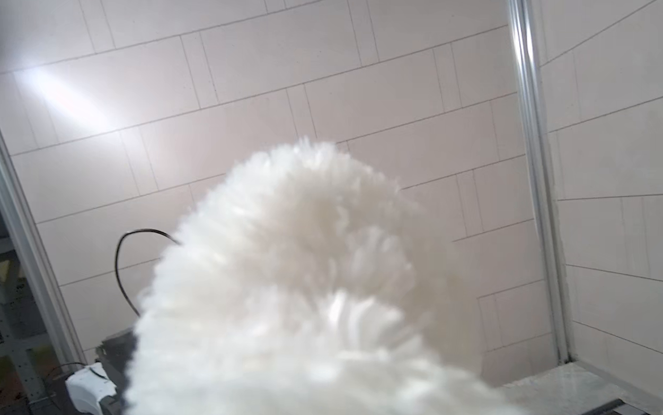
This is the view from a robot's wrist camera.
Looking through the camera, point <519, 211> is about 0.820 m away.
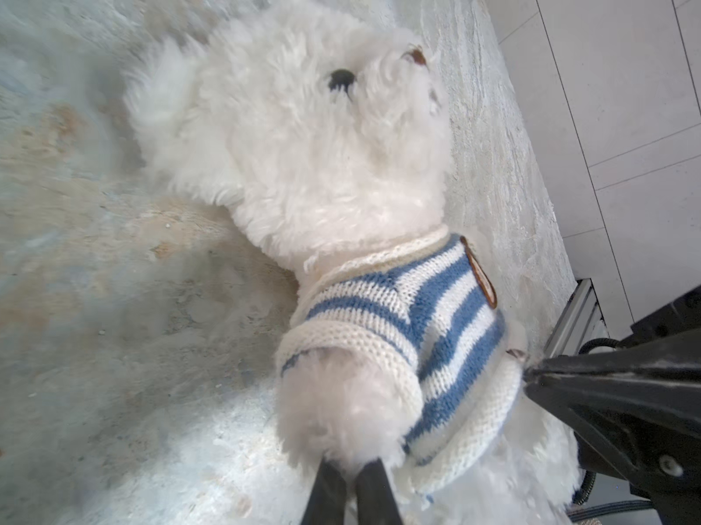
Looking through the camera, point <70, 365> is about 0.115 m away.
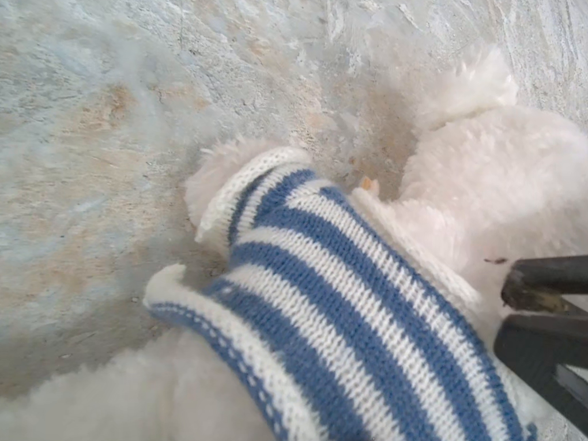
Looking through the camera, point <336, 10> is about 0.271 m away.
